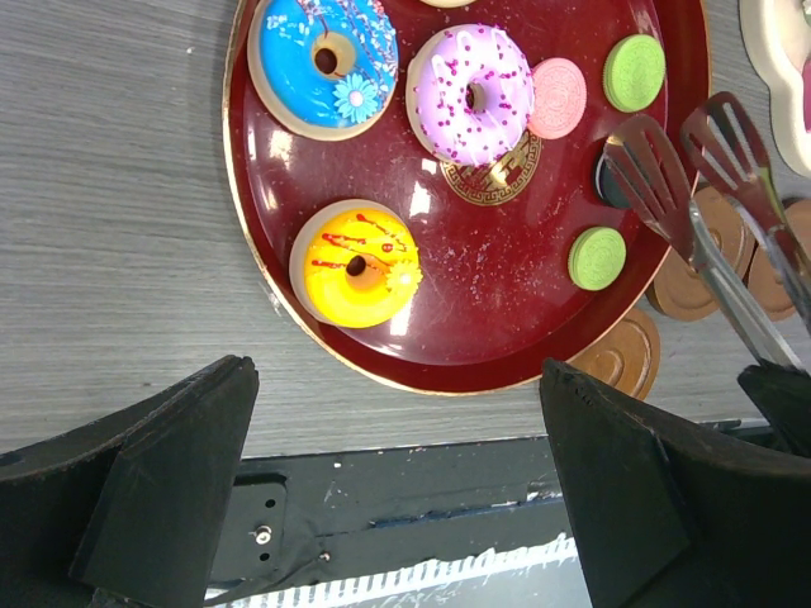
**Counting pixel columns from the left edge, does the yellow donut at [356, 272] sit in a lower-numbered column than the gold emblem at [494, 184]?**
Yes.

**If the photo were rotated 90 degrees counterclockwise, would the yellow donut at [356, 272] appear above or below the green macaron at [598, 250]?**
Below.

**If the arm is centered on the blue donut at [336, 100] and needs to be centered on the gold emblem at [494, 184], does it move left or right in the camera view?**
Right.

**Suppose the camera faces due south. Is the blue donut at [336, 100] on the east or west side of the green macaron at [598, 250]?**
East.

